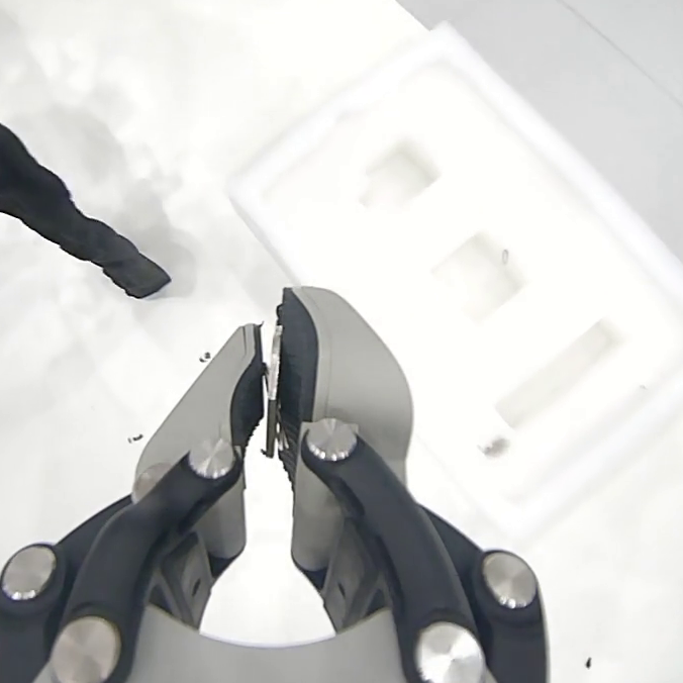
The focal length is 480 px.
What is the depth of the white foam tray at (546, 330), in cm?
32.9
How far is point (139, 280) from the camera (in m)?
0.34
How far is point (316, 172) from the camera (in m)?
0.34
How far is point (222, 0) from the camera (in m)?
0.40
